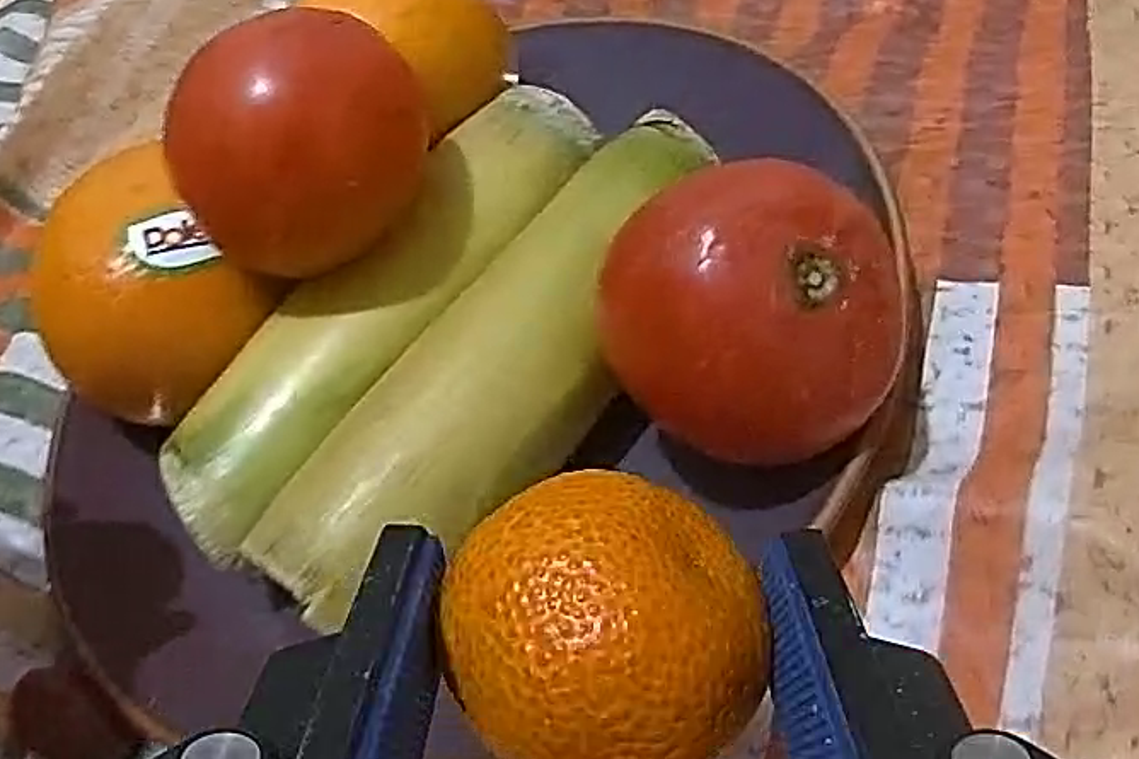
Which horizontal direction in the frame leads the tomato at pixel (752, 295) to the plate at pixel (174, 635)?
Answer:
left
Considering only the image's vertical axis, to reach the plate at pixel (174, 635), which way does the tomato at pixel (752, 295) need to move?
Answer:
down
Is the tomato at pixel (752, 295) more than 10cm in width? Reply YES or NO.
Answer:
NO
